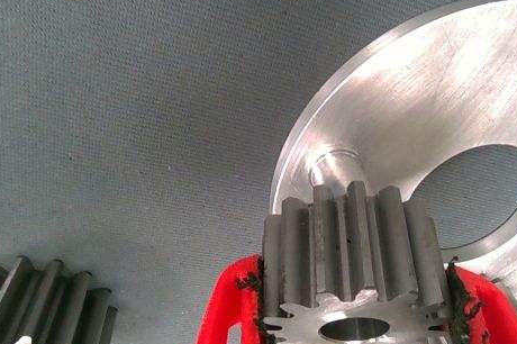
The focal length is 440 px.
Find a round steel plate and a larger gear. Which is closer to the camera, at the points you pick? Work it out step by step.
Round steel plate: pixel (492, 70), depth ≈ 12.2 cm
Larger gear: pixel (355, 278), depth ≈ 8.1 cm
Comparison: 8.1 < 12.2
Answer: larger gear
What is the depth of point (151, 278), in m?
0.152
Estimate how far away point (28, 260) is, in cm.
13.8
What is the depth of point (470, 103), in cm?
12.7
